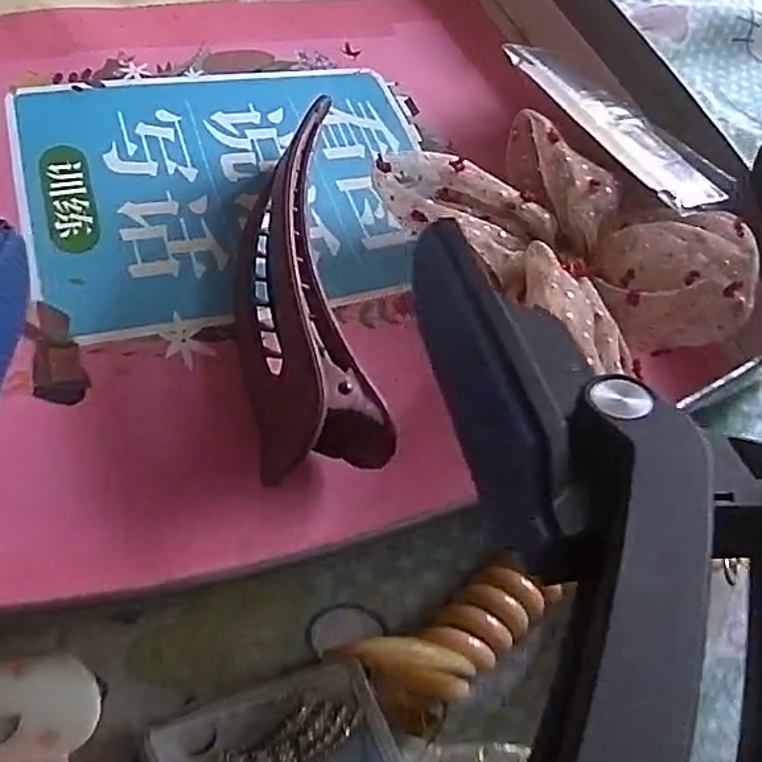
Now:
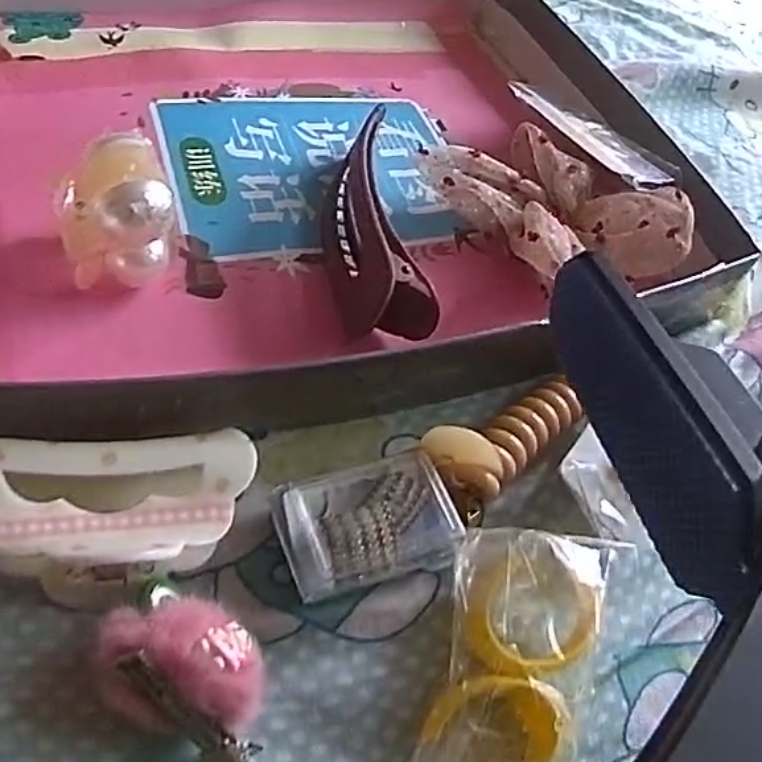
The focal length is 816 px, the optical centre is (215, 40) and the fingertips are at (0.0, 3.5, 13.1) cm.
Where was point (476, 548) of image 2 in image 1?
out of view
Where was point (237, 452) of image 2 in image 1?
[70, 693]
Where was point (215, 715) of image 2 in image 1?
out of view
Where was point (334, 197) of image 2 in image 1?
[255, 234]
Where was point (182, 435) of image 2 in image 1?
out of view
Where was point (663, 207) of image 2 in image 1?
[718, 249]
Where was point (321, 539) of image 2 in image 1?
out of view
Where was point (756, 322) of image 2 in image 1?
out of view
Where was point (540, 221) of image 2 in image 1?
[548, 275]
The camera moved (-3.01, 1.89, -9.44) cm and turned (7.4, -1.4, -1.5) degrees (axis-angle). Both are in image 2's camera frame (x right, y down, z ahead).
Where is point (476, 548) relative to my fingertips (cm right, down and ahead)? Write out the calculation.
Match in image 1: out of view, so can't triangulate
Estimated depth ~ 17.6 cm
Right of the camera ~ 6.9 cm
Down from the camera ~ 13.4 cm
From the fingertips = (right, down, depth) - fingertips = (6.9, 13.4, 17.6) - (0.0, 3.5, 13.1) = (6.9, 9.9, 4.5) cm
Would closing now pinch that exact spot? no
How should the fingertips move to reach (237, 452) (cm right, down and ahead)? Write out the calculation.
Match in image 1: (70, 693)
Lens distortion: too large to triangulate
Estimated depth ~ 18.2 cm
Right of the camera ~ 0.5 cm
Down from the camera ~ 10.1 cm
From the fingertips = (right, down, depth) - fingertips = (0.5, 10.1, 18.2) - (0.0, 3.5, 13.1) = (0.5, 6.6, 5.1) cm
Would closing now pinch that exact spot? no
